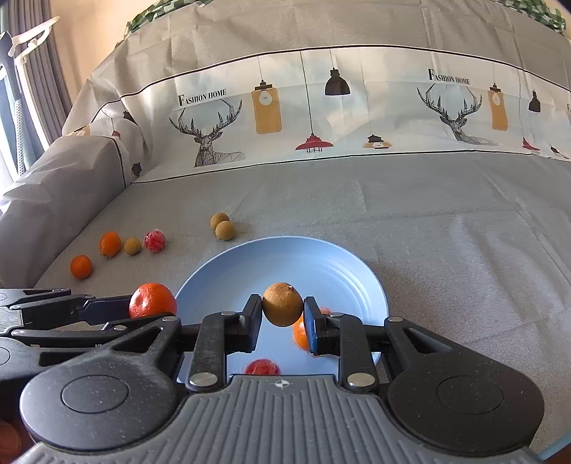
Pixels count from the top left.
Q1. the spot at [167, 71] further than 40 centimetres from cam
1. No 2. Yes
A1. 2

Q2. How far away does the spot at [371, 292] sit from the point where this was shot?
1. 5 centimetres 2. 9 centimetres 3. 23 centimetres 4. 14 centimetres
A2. 3

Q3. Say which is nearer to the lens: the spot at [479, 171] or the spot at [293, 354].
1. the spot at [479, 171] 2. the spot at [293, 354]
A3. 2

